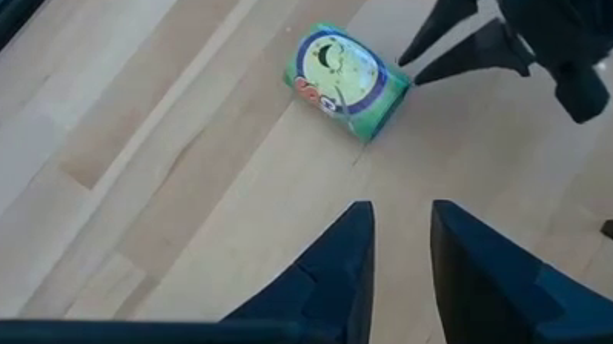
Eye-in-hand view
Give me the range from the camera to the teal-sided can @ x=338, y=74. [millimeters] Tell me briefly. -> Looks like 371 millimetres.
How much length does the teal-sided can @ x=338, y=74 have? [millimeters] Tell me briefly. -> It comes to about 87 millimetres.
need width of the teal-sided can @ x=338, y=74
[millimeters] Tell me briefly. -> Around 58 millimetres, I'd say.
